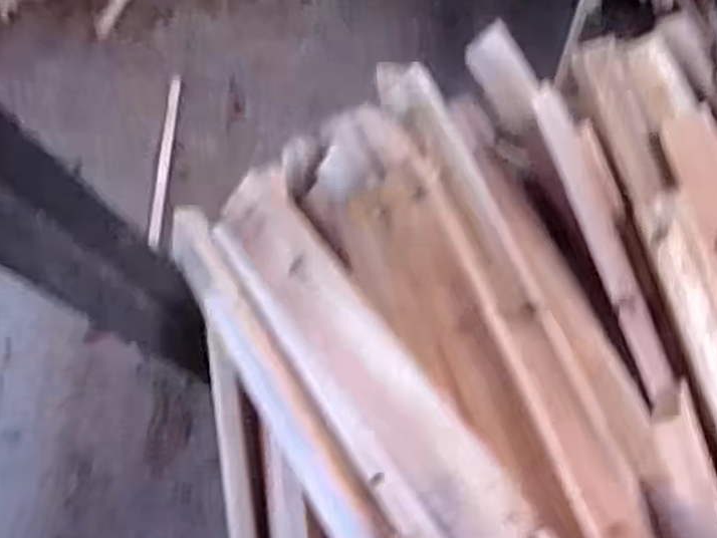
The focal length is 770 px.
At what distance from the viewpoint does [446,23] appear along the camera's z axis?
5.423ft

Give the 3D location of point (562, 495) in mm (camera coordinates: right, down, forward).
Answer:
(113, 124, 408)

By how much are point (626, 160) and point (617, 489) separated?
31.3 cm

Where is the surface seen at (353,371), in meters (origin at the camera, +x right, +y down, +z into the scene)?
(0.001, 0.062, 0.476)

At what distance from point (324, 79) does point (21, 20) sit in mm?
662

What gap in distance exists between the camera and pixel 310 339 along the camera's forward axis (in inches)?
20.01

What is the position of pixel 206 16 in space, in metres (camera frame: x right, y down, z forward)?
(-0.304, -0.536, 1.705)

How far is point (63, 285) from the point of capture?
57.9 cm

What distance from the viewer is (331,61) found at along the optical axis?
1.665 meters

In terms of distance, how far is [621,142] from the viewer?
0.639 metres

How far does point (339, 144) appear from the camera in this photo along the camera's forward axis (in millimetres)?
668

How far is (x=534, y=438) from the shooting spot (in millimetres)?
432

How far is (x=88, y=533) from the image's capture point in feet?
4.646

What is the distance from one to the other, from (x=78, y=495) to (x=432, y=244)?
110.7cm

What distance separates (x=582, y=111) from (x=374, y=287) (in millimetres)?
258

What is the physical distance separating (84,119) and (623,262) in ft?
4.546

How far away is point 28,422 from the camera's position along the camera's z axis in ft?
4.972

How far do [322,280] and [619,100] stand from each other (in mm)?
323
